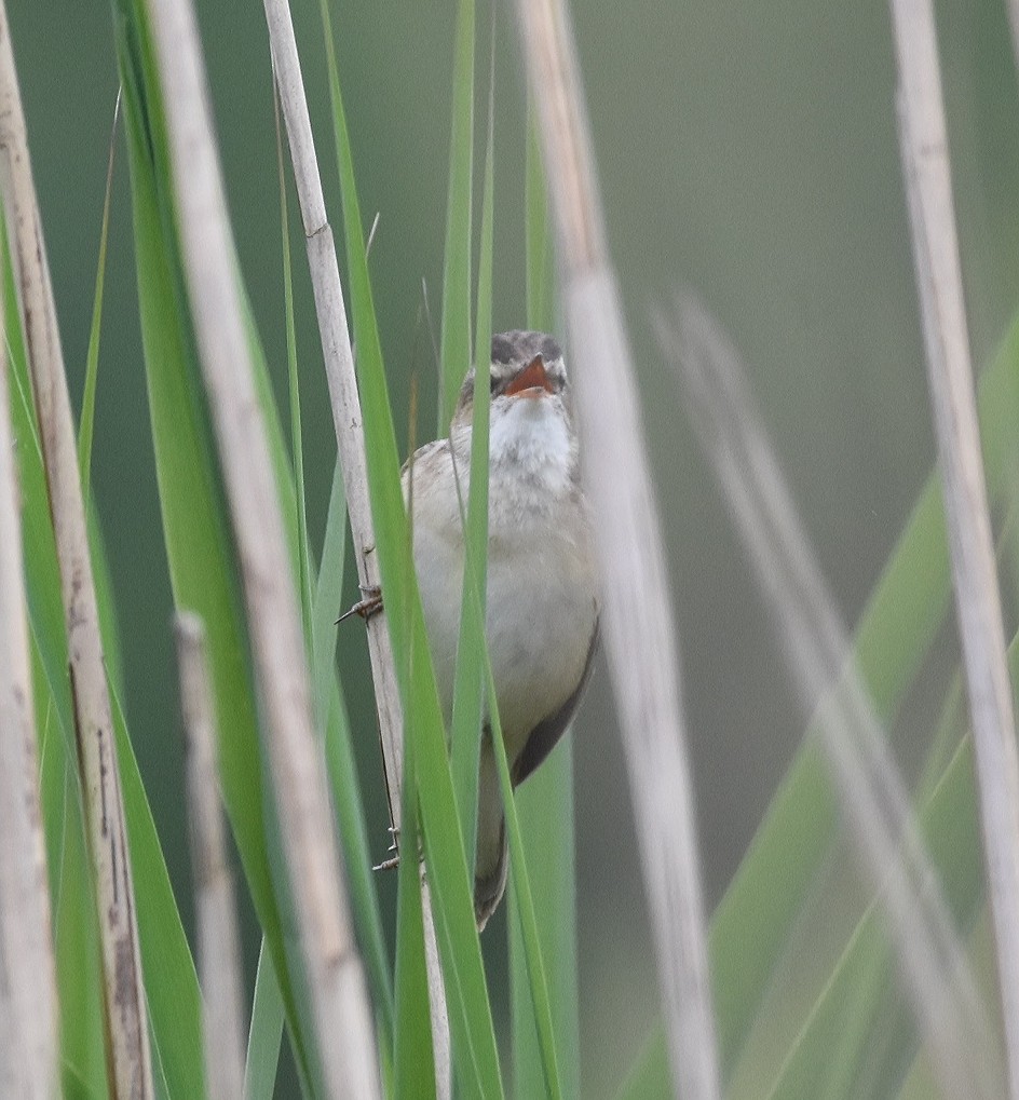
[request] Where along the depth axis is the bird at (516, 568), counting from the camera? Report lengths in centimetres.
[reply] Its depth is about 51.2 cm.
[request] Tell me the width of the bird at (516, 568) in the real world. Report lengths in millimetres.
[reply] It measures about 35 mm.
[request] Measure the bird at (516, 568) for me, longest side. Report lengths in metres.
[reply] 0.115 m or so.
